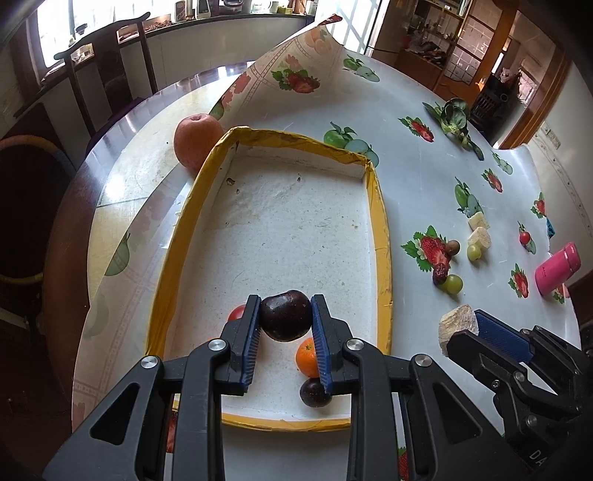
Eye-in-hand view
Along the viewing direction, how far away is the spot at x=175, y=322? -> ~177 mm.
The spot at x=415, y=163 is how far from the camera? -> ~325 mm.
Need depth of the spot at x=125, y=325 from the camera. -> ~164 mm.
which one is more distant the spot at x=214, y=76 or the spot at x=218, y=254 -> The spot at x=214, y=76.
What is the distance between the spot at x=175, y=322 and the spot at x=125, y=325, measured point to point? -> ~52 mm.
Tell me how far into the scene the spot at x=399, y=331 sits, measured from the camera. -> ~206 mm.
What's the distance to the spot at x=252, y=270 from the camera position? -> ~218 mm.
